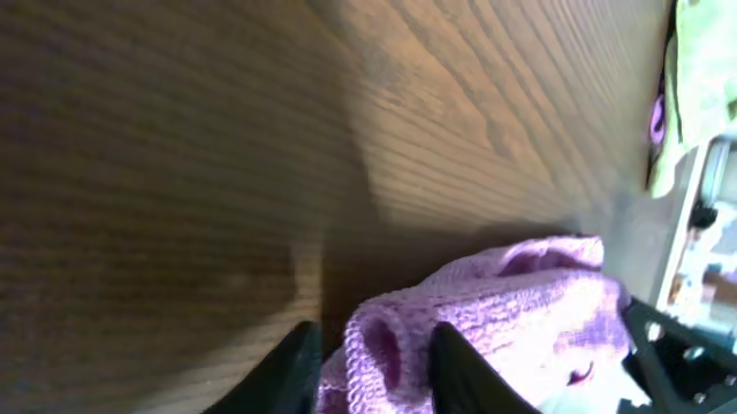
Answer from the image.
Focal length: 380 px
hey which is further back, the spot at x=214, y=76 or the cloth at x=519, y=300 the cloth at x=519, y=300
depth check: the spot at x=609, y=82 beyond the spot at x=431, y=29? yep
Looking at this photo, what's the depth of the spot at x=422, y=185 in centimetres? 14.0 cm
